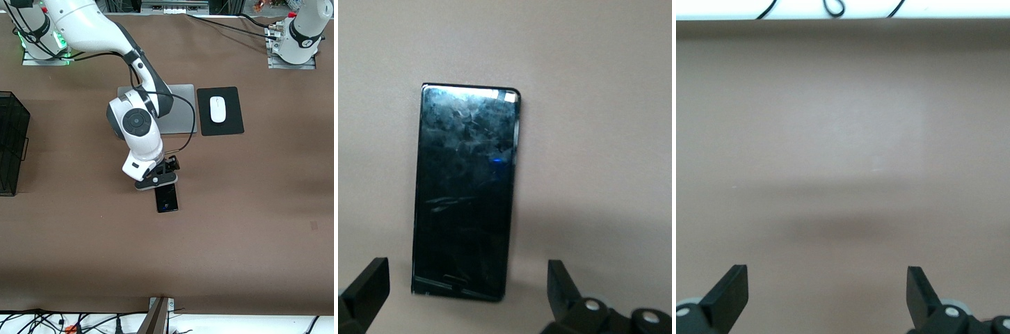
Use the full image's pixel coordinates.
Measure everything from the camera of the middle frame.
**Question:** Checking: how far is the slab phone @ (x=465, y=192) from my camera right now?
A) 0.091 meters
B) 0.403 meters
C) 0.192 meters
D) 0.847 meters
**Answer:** C

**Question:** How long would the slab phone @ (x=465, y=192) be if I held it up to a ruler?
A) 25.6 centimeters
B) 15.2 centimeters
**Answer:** B

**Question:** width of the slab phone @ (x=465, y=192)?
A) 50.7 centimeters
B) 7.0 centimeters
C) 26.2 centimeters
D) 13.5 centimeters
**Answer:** B

